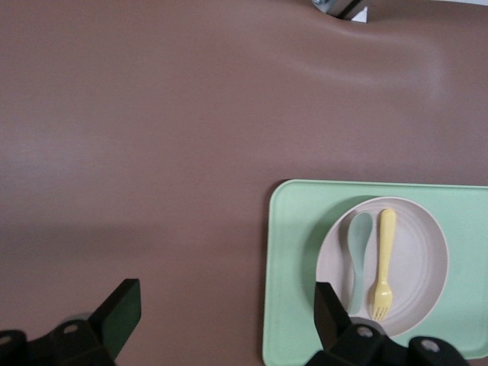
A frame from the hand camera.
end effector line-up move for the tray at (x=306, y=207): 8.9 cm right, then 1.4 cm up
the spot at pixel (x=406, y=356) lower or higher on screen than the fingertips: lower
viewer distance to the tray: 38.9 cm
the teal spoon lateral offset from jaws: 16.2 cm right
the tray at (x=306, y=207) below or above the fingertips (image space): above
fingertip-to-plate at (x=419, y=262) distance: 36.8 cm
